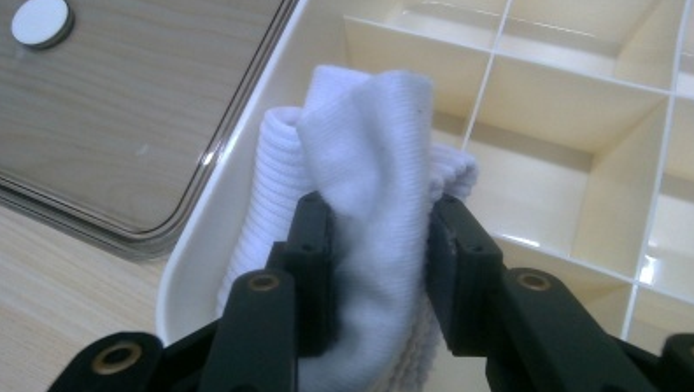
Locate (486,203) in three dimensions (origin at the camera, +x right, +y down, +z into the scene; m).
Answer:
(0.062, 0.004, 0.170)

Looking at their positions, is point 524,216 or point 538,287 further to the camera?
point 524,216

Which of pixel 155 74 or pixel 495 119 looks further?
pixel 155 74

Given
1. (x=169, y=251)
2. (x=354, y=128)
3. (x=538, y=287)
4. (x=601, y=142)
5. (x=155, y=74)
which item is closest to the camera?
(x=538, y=287)

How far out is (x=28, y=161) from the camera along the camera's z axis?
20.1 centimetres

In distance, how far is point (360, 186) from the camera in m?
0.091

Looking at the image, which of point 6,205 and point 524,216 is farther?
point 6,205

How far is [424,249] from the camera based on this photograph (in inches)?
3.44

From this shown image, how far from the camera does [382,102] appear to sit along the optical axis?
8.8cm

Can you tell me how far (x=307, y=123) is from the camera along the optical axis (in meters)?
0.094

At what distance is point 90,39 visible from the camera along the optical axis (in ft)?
0.720

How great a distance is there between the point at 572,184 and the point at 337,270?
13.1cm

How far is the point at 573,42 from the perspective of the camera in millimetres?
187

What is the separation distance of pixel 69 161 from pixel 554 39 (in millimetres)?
257

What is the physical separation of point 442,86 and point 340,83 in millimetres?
82

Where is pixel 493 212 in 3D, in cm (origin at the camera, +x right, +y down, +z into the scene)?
(6.4, 0.7, 16.9)

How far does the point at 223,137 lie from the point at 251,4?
0.082 metres

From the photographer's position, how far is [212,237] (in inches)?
4.56

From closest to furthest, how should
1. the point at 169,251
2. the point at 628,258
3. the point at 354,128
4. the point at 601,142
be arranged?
1. the point at 354,128
2. the point at 628,258
3. the point at 601,142
4. the point at 169,251

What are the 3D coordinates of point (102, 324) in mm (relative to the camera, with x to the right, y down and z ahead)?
(-114, 60, 174)

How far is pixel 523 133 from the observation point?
0.579ft

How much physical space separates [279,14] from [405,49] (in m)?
0.093

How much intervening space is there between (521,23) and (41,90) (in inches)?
10.45
